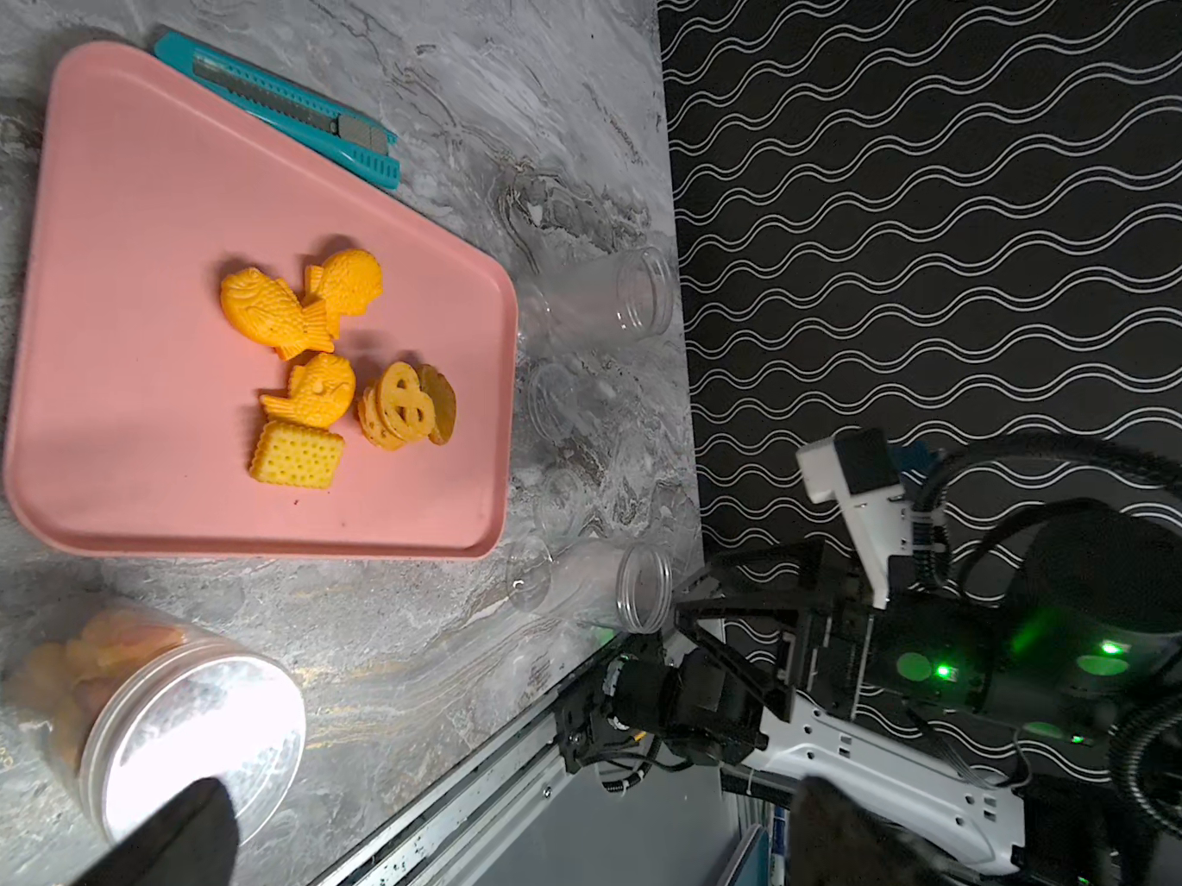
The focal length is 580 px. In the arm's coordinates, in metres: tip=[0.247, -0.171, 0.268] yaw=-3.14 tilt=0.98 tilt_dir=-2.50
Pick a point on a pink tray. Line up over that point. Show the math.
Pink tray: pixel (122, 268)
Spot straight below the gripper: (186, 677)
Gap right in the image ≈ 0.011 m, ignoring height (the point only appears left of the landing spot because of the viewpoint)
Gap up in the image ≈ 0.157 m
Image right, in the arm's axes = (cos(yaw), sin(yaw)) = (cos(-3.14), sin(-3.14)) = (-1.000, -0.002)
Image up, in the arm's axes = (-sin(yaw), cos(yaw)) = (0.002, -1.000)
Move = gap right · image right + gap up · image up = 0.011 · (-1.000, -0.002) + 0.157 · (0.002, -1.000) = (-0.011, -0.157) m
Goal = tip + move = (0.247, -0.171) + (-0.011, -0.157) = (0.236, -0.328) m
Distance to move = √((-0.011)² + (-0.157)²) = 0.157 m
Lined up before the move (within 0.02 m)? 0.157 ≥ 0.02, so no
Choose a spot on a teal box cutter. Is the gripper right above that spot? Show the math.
Teal box cutter: pixel (282, 98)
Spot straight below the gripper: (186, 677)
Gap right in the image ≈ 0.081 m
Gap up in the image ≈ 0.266 m
Image right, in the arm's axes = (cos(yaw), sin(yaw)) = (cos(-3.14), sin(-3.14)) = (-1.000, -0.002)
Image up, in the arm's axes = (-sin(yaw), cos(yaw)) = (0.002, -1.000)
Move = gap right · image right + gap up · image up = 0.081 · (-1.000, -0.002) + 0.266 · (0.002, -1.000) = (-0.080, -0.266) m
Goal = tip + move = (0.247, -0.171) + (-0.080, -0.266) = (0.167, -0.437) m
Distance to move = √((-0.080)² + (-0.266)²) = 0.278 m
Lined up (within 0.02 m)? 0.278 ≥ 0.02, so no
